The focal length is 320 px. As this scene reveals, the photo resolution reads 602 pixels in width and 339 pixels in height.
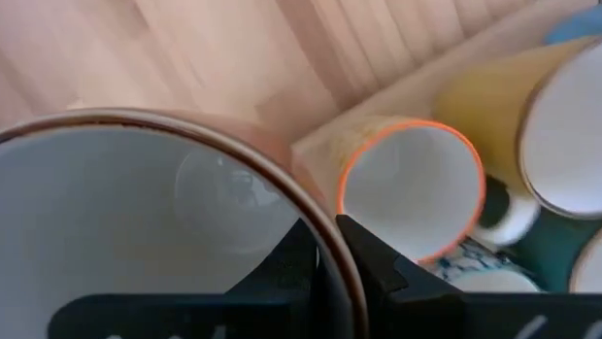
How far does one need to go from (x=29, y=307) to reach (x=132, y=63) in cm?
24.5

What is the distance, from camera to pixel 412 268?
68 millimetres

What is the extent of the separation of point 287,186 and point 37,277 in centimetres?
10.3

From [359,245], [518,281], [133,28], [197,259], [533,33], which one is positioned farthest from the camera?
[133,28]

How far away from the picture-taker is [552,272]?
0.644 ft

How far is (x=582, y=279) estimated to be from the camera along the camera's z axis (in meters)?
0.185

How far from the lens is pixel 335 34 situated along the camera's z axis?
0.959 ft

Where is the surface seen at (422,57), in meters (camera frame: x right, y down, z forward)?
(0.116, -0.106, 0.301)

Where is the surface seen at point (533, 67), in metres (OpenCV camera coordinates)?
(0.126, -0.055, 0.171)

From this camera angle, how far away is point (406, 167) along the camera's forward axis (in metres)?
0.275

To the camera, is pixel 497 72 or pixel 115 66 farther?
pixel 115 66

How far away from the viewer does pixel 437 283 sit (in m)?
0.062

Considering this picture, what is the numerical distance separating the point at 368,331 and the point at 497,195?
164 millimetres

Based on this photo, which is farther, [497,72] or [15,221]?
[497,72]

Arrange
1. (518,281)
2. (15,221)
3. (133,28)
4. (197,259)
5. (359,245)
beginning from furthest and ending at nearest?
(133,28)
(518,281)
(197,259)
(15,221)
(359,245)

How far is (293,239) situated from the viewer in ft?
0.275

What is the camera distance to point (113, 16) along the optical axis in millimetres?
281

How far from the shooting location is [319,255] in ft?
0.252

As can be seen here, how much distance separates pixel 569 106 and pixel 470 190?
6.3 cm

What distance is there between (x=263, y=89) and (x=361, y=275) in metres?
0.256

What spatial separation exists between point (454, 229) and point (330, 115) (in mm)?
164

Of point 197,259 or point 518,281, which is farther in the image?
point 518,281

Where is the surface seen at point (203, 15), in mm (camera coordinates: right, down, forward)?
(-88, -139, 284)
